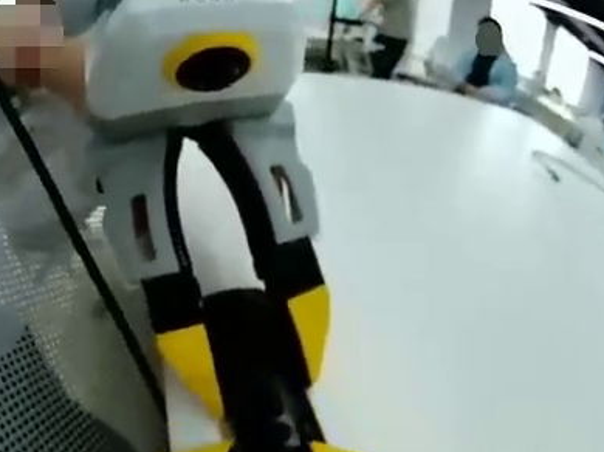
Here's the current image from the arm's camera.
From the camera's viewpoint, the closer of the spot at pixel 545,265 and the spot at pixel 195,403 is the spot at pixel 195,403.
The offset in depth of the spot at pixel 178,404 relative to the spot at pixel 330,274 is -3 inches.
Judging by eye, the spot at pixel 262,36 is 3 inches from the camera.
